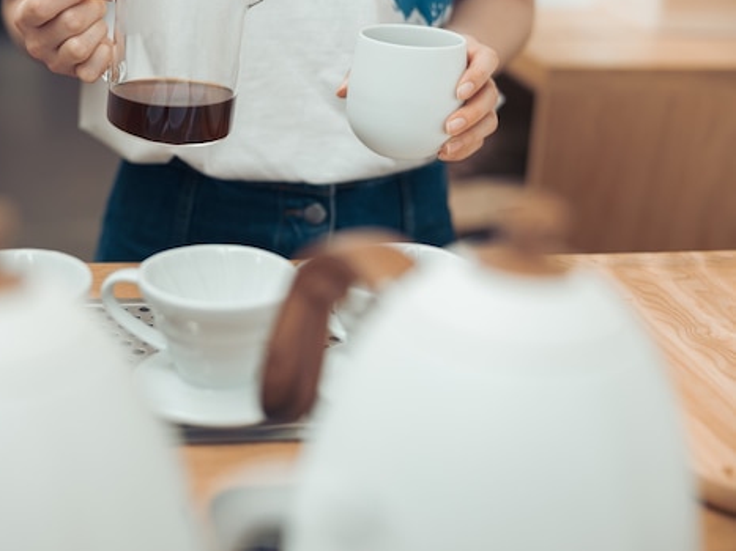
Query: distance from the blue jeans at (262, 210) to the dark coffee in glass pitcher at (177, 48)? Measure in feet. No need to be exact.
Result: 1 ft
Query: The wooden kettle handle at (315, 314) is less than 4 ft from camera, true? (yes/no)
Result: yes
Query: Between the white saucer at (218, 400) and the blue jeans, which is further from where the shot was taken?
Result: the blue jeans
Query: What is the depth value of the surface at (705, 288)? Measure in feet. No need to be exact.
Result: 4 ft
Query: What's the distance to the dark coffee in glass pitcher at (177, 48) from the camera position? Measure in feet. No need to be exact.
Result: 4 ft
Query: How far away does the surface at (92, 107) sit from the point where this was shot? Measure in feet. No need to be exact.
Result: 5 ft
